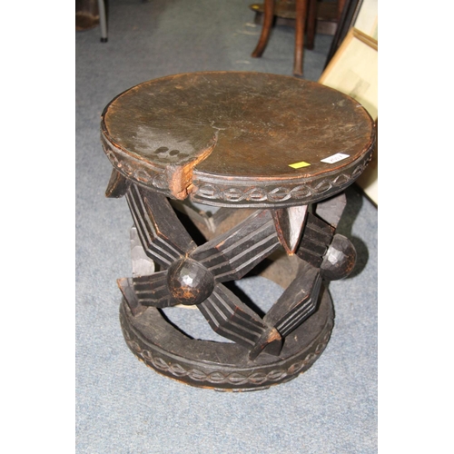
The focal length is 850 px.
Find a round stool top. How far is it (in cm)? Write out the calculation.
Pixel: (237, 137)
Edge pixels: (101, 129), (373, 143)
Span in pixels = √((373 - 101)² + (143 - 129)²) = 272 px
True span ≈ 38.5 cm
Depth = focal length × true span / span in pixels = 850 × 38.5 / 272 = 120.3 cm
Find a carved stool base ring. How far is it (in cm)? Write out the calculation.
Pixel: (220, 355)
Edge pixels: (131, 350), (320, 353)
Span in pixels = √((320 - 131)² + (353 - 350)²) = 189 px
True span ≈ 29.0 cm
Depth = focal length × true span / span in pixels = 850 × 29.0 / 189 = 130.4 cm
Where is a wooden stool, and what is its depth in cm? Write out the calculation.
Pixel: (264, 236)
Edge pixels: (226, 389), (242, 73)
Span in pixels = √((242 - 226)² + (389 - 73)²) = 316 px
True span ≈ 46.6 cm
Depth = focal length × true span / span in pixels = 850 × 46.6 / 316 = 125.3 cm
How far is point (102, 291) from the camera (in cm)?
149.4
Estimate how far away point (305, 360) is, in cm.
133.4
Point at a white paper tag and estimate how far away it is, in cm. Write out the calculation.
Pixel: (335, 158)
Edge pixels: (320, 162), (349, 154)
Span in pixels = √((349 - 320)² + (162 - 154)²) = 30 px
True span ≈ 4.0 cm
Depth = focal length × true span / span in pixels = 850 × 4.0 / 30 = 113.3 cm
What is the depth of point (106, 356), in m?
1.37
